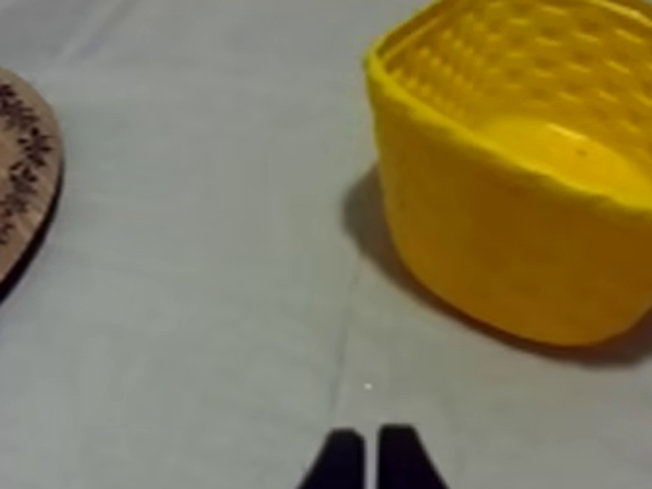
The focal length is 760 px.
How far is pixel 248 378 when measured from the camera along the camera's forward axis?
32.1 centimetres

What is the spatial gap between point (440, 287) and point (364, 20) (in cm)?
29.4

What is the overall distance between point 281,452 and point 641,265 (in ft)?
0.542

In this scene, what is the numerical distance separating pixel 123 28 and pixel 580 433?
421mm

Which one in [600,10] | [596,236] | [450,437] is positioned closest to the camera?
[596,236]

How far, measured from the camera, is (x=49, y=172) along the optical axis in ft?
1.284

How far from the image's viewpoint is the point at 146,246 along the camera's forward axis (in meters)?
0.374

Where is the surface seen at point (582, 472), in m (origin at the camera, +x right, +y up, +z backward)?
(0.109, -0.097, -0.300)

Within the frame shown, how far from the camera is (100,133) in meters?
0.438

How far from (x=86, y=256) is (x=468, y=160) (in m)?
0.193

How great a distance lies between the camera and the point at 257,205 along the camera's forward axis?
15.91 inches

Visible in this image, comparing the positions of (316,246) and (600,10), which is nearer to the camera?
(316,246)

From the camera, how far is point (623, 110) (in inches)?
17.85

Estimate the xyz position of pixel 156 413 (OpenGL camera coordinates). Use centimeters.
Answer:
(-7.1, -6.9, -30.4)

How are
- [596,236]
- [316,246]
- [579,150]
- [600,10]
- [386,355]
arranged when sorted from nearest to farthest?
[596,236], [386,355], [316,246], [600,10], [579,150]

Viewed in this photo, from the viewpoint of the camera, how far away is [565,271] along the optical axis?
0.995 feet

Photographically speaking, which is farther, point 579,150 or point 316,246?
point 579,150

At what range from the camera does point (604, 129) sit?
46.5cm

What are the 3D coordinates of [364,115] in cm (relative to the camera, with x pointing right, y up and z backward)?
(2.4, 8.1, -47.5)

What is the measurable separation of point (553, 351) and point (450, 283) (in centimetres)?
6.1

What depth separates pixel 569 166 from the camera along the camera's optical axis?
455mm

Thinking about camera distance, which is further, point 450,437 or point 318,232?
point 318,232
